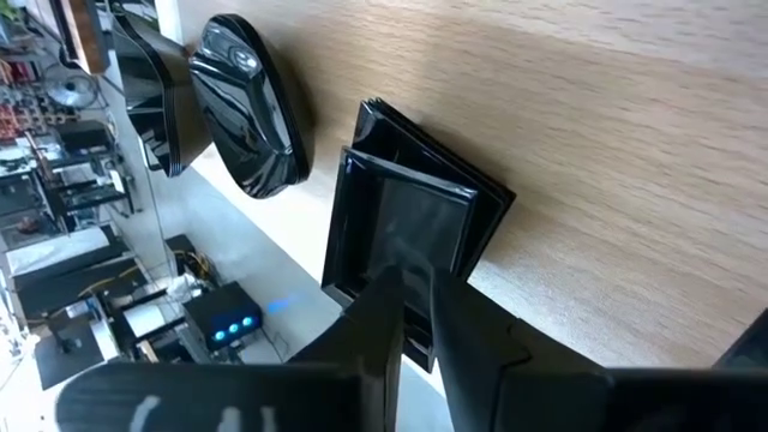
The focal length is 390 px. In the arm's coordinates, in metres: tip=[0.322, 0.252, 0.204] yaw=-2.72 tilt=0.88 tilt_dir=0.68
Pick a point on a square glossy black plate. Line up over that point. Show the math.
Square glossy black plate: at (390, 138)
Spot straight below the gripper: (482, 250)
Gap right in the picture ≈ -0.042 m
Gap up in the picture ≈ 0.026 m
Picture right, in the arm's axes = (cos(yaw), sin(yaw)) = (cos(-2.72), sin(-2.72)) = (-0.912, -0.409)
Picture up, in the arm's axes = (-sin(yaw), cos(yaw)) = (0.409, -0.912)
Move = gap right × picture right + gap up × picture up = -0.042 × (-0.912, -0.409) + 0.026 × (0.409, -0.912) = (0.049, -0.007) m
Target = tip + move = (0.322, 0.252) + (0.049, -0.007) = (0.371, 0.245) m
Length of the move = √(0.049² + (-0.007)²) = 0.049 m
Already lined up (within 0.02 m)? 0.049 ≥ 0.02, so no
